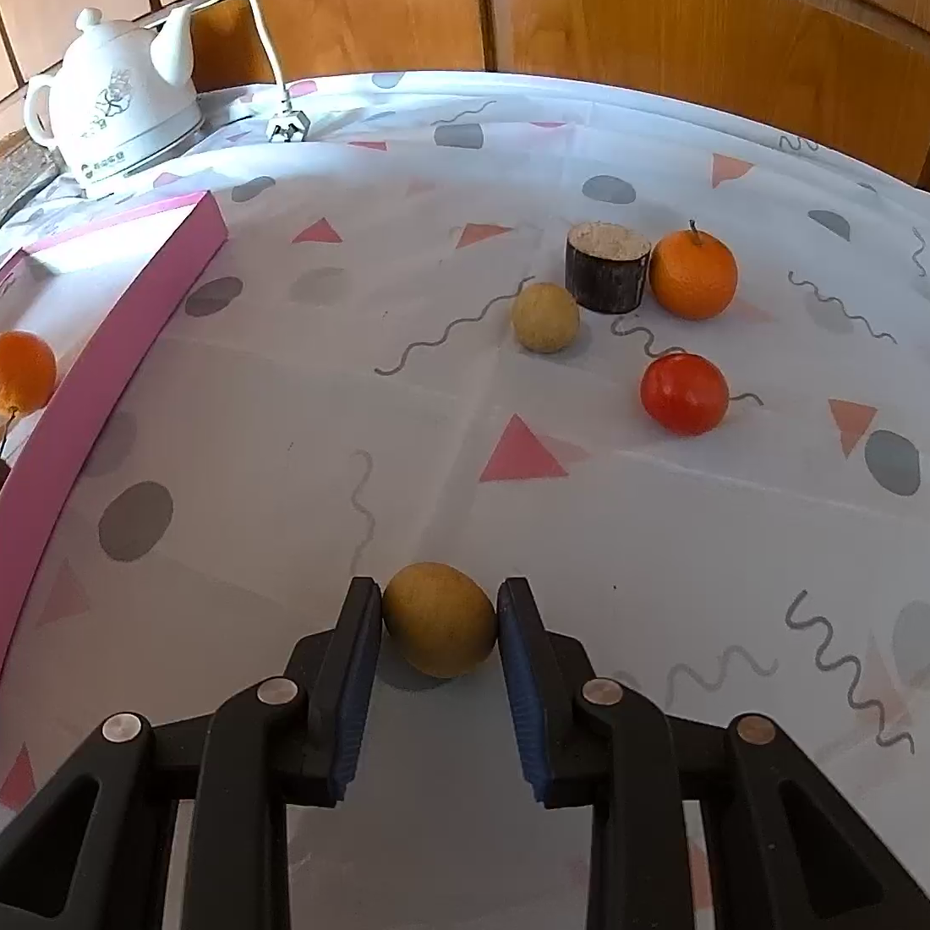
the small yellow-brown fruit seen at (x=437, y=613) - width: 0.023 m
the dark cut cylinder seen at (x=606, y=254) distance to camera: 0.186 m
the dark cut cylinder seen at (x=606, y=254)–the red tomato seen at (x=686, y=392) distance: 0.070 m
